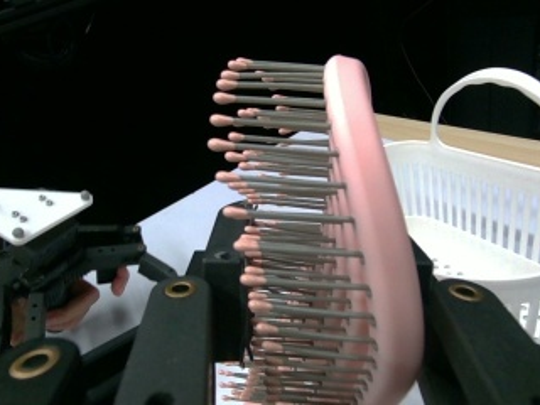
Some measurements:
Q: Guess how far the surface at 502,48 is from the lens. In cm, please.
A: 112.0
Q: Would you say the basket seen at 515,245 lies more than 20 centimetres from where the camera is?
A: yes
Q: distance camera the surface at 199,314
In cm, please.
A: 6.3
